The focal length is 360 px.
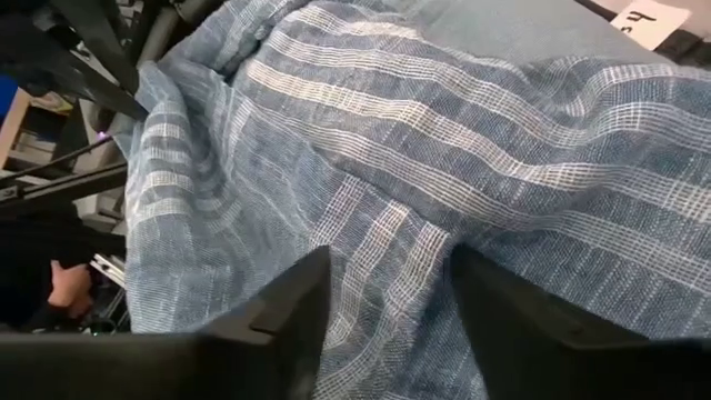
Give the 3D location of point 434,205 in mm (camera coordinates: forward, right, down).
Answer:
(105, 23, 1)

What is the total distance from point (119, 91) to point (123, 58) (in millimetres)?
21

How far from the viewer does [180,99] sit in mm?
201

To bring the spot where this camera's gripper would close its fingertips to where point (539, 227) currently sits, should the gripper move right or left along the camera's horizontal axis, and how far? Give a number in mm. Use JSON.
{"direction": "right", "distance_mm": 41}

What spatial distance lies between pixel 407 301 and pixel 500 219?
0.035 meters

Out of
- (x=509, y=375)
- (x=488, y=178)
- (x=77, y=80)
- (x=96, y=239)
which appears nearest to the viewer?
(x=509, y=375)

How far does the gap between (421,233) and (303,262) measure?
0.119 ft

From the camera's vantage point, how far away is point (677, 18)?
19.4 cm

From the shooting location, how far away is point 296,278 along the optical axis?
8.1 cm

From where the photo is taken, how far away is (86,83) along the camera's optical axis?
0.215 m

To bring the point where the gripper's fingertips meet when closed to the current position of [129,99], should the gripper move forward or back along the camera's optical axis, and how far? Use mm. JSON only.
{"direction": "forward", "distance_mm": 108}

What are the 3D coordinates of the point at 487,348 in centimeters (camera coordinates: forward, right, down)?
(8.3, 3.0, 3.4)

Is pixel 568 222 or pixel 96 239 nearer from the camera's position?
pixel 568 222

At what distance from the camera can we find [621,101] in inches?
3.76

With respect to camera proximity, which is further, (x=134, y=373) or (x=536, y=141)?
(x=536, y=141)

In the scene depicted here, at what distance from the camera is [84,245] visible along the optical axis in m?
0.445

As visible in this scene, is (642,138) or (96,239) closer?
(642,138)

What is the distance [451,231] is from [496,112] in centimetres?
3.8

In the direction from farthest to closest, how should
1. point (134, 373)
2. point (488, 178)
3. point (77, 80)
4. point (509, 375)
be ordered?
point (77, 80) > point (488, 178) > point (509, 375) > point (134, 373)

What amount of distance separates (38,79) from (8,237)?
0.274m

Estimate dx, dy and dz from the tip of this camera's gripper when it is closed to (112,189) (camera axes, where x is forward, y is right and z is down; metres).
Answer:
(0.304, -0.293, -0.033)

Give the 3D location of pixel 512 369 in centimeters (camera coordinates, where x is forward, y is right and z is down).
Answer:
(7.2, 3.1, 3.4)

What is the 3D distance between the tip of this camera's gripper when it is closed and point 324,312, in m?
0.027

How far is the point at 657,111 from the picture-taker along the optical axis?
9.2cm

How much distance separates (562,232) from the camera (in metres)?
0.104

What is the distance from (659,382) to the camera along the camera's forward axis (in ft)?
0.135

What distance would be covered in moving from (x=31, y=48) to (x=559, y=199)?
0.903 ft
